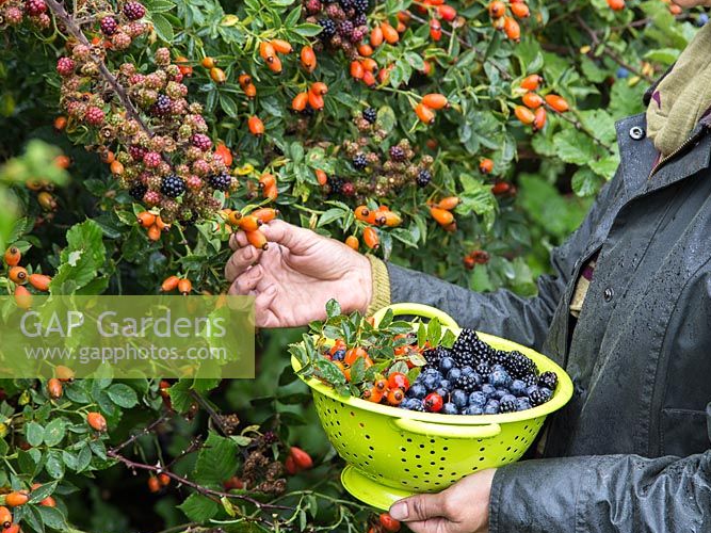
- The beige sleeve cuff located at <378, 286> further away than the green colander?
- yes
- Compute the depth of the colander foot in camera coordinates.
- 1.31 m
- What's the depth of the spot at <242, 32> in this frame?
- 1.42 m
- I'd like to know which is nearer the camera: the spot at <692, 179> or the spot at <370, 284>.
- the spot at <692, 179>
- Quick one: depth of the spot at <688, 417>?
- 1.23 m
